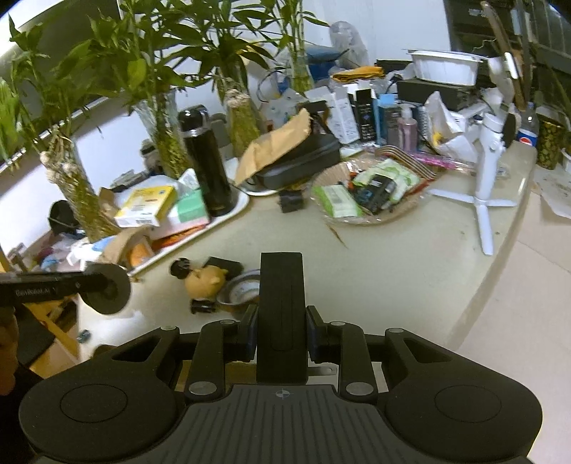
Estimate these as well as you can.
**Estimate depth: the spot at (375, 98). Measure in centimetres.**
61.8

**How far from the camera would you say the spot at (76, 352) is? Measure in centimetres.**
60.0

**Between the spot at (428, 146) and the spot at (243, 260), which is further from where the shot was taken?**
spot at (428, 146)

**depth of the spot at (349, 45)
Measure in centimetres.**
109.6

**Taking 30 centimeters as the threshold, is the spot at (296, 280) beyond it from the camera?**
No

